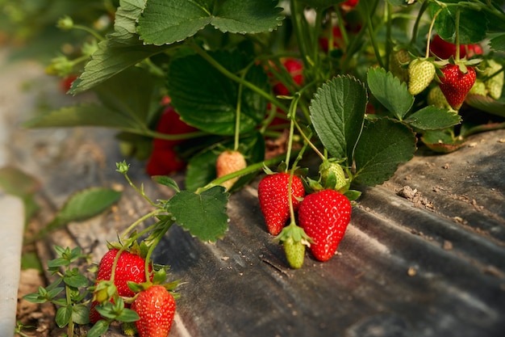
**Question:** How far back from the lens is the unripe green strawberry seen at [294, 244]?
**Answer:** The unripe green strawberry seen at [294, 244] sits about 44.9 centimeters away.

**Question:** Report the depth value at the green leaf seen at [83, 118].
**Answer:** Maybe 62.9 centimeters.

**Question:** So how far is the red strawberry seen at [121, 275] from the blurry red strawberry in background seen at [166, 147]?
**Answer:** It's about 20.7 centimeters.

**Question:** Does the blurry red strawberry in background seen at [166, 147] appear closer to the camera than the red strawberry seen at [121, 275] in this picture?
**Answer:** No.

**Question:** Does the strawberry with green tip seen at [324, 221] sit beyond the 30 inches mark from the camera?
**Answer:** No.

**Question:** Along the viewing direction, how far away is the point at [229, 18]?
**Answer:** That's 50.4 centimeters.

